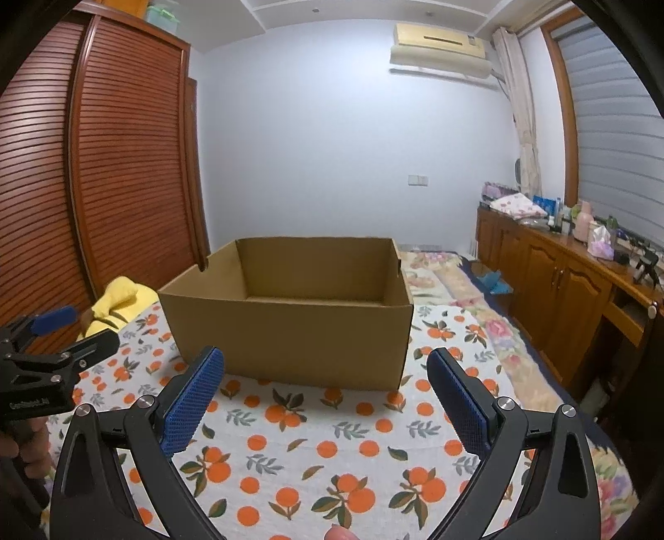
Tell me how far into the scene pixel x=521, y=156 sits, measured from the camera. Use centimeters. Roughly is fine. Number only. 138
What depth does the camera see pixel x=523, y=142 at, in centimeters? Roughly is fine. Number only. 132
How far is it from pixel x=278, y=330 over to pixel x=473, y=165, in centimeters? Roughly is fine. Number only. 228
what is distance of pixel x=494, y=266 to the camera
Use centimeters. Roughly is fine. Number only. 172
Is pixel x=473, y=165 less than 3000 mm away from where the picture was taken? yes
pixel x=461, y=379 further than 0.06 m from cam yes
